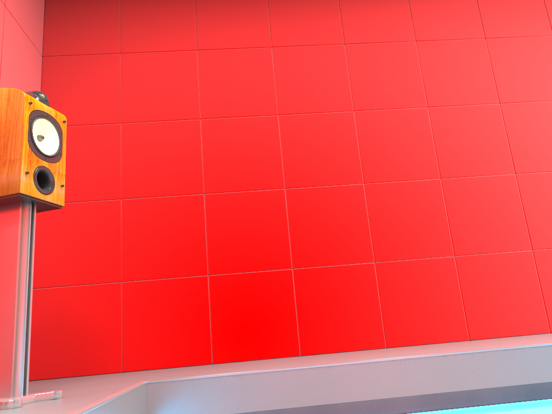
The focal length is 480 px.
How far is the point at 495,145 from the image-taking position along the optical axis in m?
3.13

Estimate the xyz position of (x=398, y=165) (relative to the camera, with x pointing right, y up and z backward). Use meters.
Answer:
(0.78, 0.26, -3.06)

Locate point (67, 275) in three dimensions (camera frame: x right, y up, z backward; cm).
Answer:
(-120, -40, -276)

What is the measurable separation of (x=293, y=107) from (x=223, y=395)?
1885 millimetres

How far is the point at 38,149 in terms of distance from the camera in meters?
1.62

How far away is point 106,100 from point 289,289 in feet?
5.46

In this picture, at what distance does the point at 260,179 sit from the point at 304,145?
36cm

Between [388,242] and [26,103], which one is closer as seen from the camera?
[26,103]

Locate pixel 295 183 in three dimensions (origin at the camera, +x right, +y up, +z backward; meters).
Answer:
(0.12, 0.15, -2.99)

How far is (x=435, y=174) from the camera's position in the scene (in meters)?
3.06

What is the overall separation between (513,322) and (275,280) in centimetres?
144

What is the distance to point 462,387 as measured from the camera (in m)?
1.96

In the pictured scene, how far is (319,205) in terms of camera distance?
9.71 ft

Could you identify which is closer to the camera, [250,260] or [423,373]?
[423,373]

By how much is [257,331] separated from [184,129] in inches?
52.5

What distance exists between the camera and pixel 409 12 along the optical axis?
3361 mm

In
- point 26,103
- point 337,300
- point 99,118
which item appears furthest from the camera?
point 99,118

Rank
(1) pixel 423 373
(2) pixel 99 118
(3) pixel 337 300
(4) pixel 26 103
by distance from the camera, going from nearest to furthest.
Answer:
(4) pixel 26 103
(1) pixel 423 373
(3) pixel 337 300
(2) pixel 99 118

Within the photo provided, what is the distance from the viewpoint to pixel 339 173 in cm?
302

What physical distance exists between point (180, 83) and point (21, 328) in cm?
201

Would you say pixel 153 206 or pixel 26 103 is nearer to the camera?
pixel 26 103

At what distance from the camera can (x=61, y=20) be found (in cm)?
318

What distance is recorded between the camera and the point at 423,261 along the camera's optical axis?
2907mm
